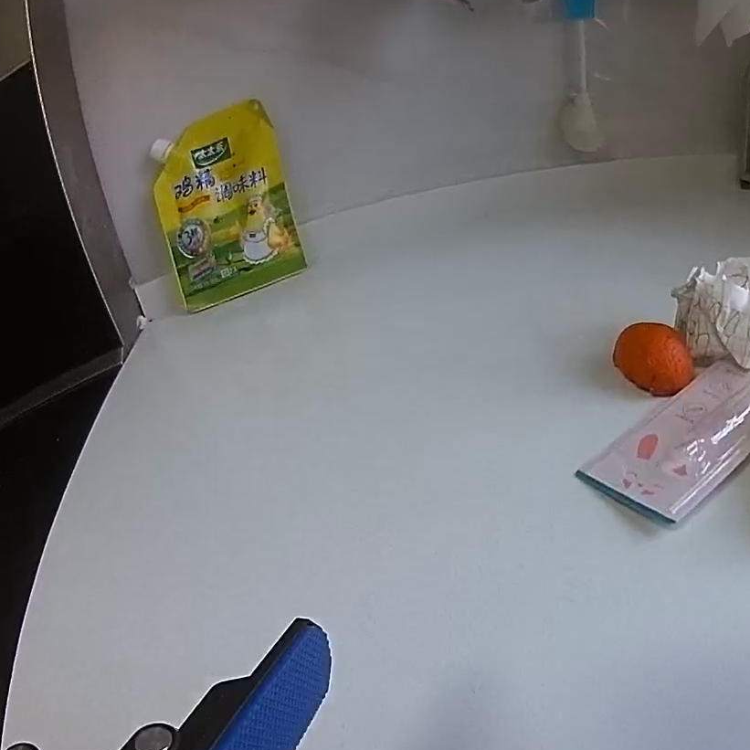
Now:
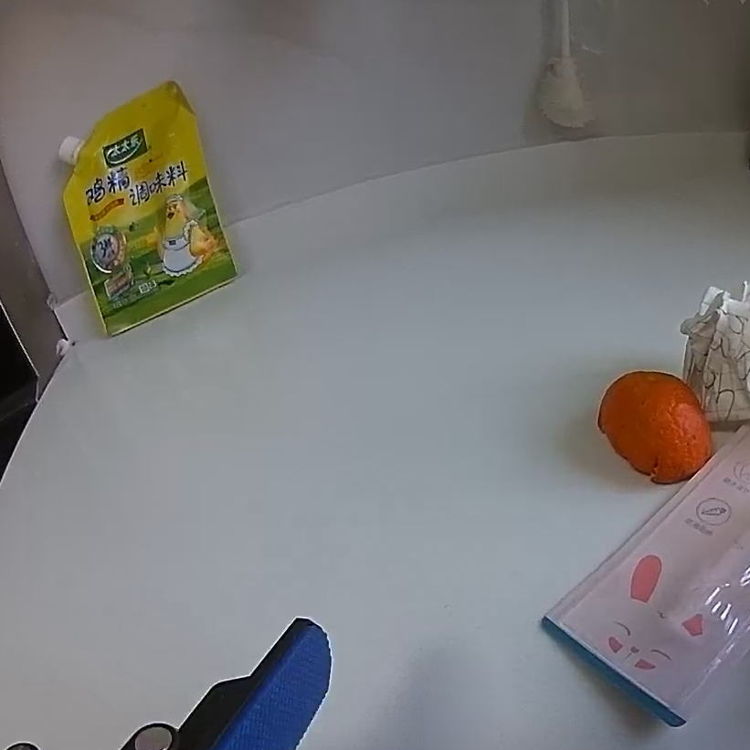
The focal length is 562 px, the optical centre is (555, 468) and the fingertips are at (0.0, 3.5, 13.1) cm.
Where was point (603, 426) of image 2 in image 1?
[616, 362]
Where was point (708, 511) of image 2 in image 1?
[691, 409]
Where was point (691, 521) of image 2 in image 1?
[679, 415]
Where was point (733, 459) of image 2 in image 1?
[709, 379]
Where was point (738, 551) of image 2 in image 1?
[710, 427]
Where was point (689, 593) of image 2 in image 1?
[677, 454]
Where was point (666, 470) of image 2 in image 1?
[661, 384]
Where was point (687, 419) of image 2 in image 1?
[674, 349]
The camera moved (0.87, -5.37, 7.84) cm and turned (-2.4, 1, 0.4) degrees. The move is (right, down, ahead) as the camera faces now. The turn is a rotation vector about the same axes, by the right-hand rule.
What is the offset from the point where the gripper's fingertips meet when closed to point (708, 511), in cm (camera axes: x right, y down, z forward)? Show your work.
Match in image 1: (691, 409)
Lens distortion: small
Without the rotation = (691, 409) rotated by (2.4, -1, -0.4) degrees = (681, 384)
Shift in y = 384 - 511 = -127 px
Pixels from centre = 384 - 468 = -84 px
Depth = (focal length · move down - pixels from centre · move ahead) / shift = (562 · (-5.37) - (-84) · 7.84) / (-127) = (-3017.94 - (-658.56)) / (-127) = -2359.38 / (-127) = 18.6 cm
Right of the camera ≈ 5.2 cm
Down from the camera ≈ 1.5 cm
From the fingertips = (right, down, depth) - fingertips = (5.2, 1.5, 18.6) - (0.0, 3.5, 13.1) = (5.2, -2.0, 5.5) cm
If I closed now, would that point be between the fingertips? no
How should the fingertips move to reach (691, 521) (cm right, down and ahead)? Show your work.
Match in image 1: (679, 415)
Lens distortion: small
Without the rotation = (679, 415) rotated by (2.4, -1, -0.4) degrees = (669, 391)
Shift in y = 391 - 521 = -130 px
Pixels from centre = 391 - 468 = -77 px
Depth = (focal length · move down - pixels from centre · move ahead) / shift = (562 · (-5.37) - (-77) · 7.84) / (-130) = (-3017.94 - (-603.68)) / (-130) = -2414.26 / (-130) = 18.6 cm
Right of the camera = (x - centre x) · depth / focal length = (691 - 555) · 18.6 / 562 = 4.5 cm
Down from the camera = (y - centre y) · depth / focal length = (521 - 468) · 18.6 / 562 = 1.8 cm
From the fingertips = (right, down, depth) - fingertips = (4.5, 1.8, 18.6) - (0.0, 3.5, 13.1) = (4.5, -1.7, 5.5) cm
If I closed now, would that point be between the fingertips? no
